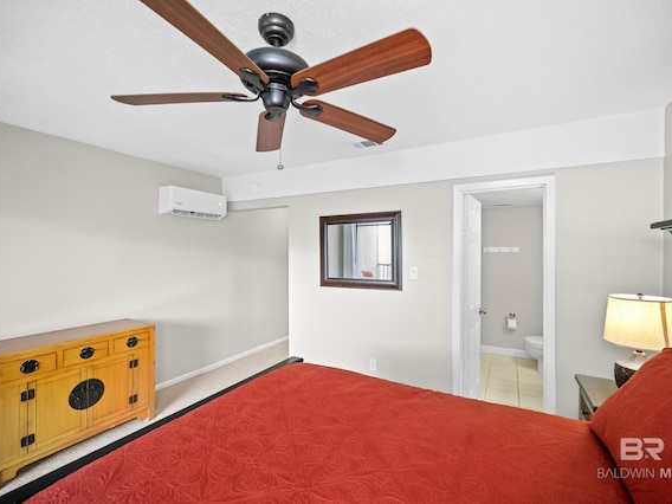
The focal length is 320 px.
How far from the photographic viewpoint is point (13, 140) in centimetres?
248

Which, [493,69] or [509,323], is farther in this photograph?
[509,323]

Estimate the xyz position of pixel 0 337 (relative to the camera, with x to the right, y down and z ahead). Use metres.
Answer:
(-2.48, 0.63, 2.41)

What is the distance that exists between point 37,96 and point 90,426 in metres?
2.36

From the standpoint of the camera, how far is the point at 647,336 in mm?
1667

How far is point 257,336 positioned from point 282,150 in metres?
2.82

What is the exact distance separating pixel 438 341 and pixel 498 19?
95.5 inches

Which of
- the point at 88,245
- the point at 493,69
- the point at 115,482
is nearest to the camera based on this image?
the point at 115,482

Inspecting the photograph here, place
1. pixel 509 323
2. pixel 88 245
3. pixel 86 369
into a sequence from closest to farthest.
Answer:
1. pixel 86 369
2. pixel 88 245
3. pixel 509 323

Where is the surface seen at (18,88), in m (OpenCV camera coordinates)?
(-1.90, -0.98, 1.95)

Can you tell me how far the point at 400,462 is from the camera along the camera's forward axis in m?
1.14

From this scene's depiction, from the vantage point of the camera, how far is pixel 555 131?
246 cm

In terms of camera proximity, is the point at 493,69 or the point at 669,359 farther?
the point at 493,69

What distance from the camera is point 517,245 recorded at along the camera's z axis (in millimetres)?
4426

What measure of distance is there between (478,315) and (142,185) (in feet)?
12.5

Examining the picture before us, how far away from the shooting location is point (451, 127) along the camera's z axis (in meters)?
2.52

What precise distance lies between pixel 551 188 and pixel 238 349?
406cm

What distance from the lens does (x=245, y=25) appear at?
1.38 m

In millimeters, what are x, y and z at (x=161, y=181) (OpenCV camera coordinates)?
(-1891, -765, 3504)

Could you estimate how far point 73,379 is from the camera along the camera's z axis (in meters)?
2.39

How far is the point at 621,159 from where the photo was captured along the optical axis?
2.26 meters

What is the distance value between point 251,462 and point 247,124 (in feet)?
7.37

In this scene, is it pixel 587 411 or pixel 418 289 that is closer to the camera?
pixel 587 411
